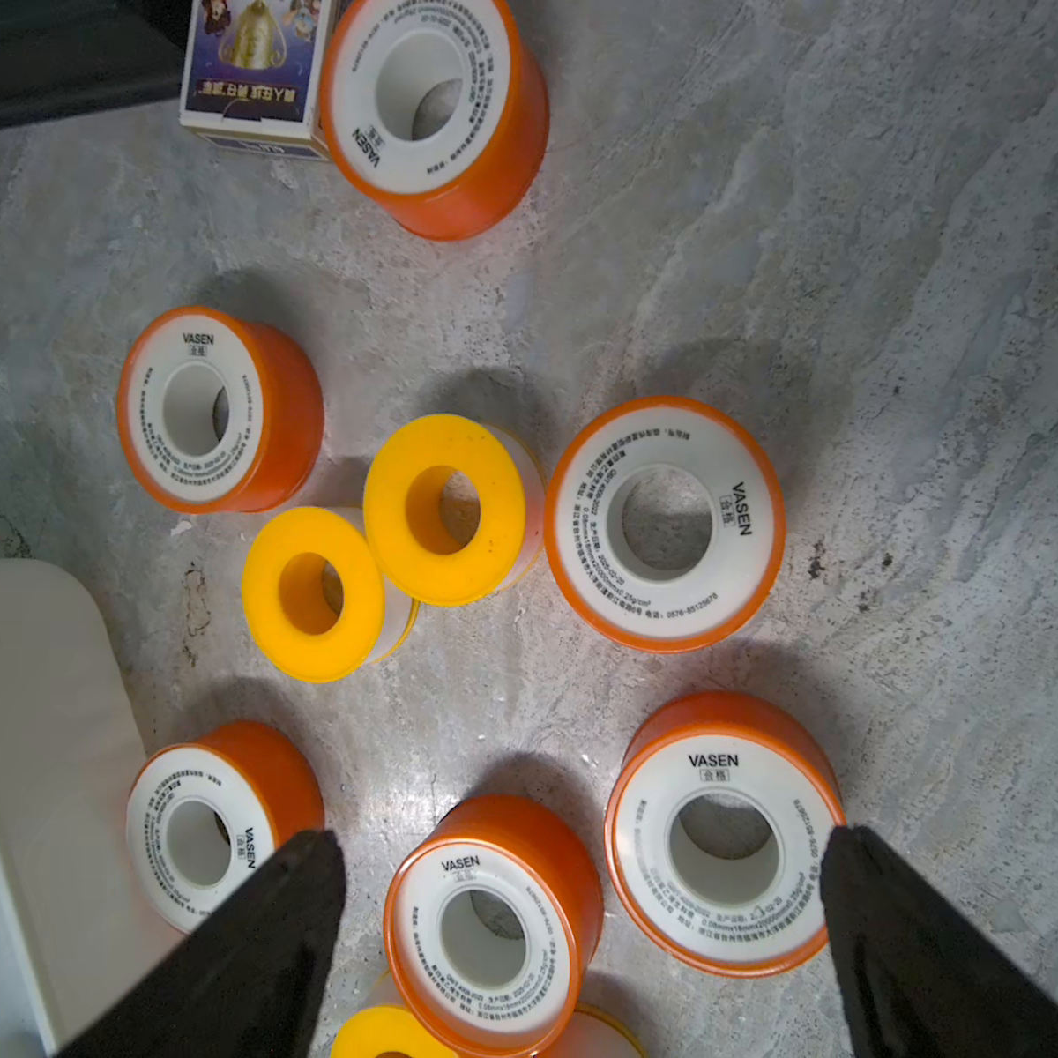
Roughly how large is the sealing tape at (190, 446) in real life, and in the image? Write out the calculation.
True span ≈ 7.5 cm
Edges: (117, 409), (322, 409)
Apparent span = 322 - 117 = 205 px
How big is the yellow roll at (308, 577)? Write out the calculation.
True span ≈ 5.7 cm
Edges: (273, 518), (362, 665)
Apparent span = √((362 - 273)² + (665 - 518)²) = 172 px
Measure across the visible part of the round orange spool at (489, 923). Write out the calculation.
True span ≈ 6.9 cm
Edges: (390, 888), (590, 960)
Apparent span = √((590 - 390)² + (960 - 888)²) = 213 px
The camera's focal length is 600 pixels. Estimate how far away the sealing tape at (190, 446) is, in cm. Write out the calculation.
Depth = focal length × true span / apparent span = 600 × 7.5 / 205 = 22.0 cm
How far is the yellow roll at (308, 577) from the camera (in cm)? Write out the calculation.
Depth = focal length × true span / apparent span = 600 × 5.7 / 172 = 19.9 cm
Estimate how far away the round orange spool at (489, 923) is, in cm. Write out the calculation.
Depth = focal length × true span / apparent span = 600 × 6.9 / 213 = 19.4 cm
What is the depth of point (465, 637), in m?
0.215
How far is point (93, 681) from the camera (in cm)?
24.0
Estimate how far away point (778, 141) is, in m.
0.178
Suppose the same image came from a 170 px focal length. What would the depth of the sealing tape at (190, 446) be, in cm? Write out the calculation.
Depth = focal length × true span / apparent span = 170 × 7.5 / 205 = 6.2 cm
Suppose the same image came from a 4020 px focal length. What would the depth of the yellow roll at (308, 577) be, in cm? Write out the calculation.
Depth = focal length × true span / apparent span = 4020 × 5.7 / 172 = 133.2 cm
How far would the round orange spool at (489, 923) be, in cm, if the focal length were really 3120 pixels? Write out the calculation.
Depth = focal length × true span / apparent span = 3120 × 6.9 / 213 = 101.1 cm
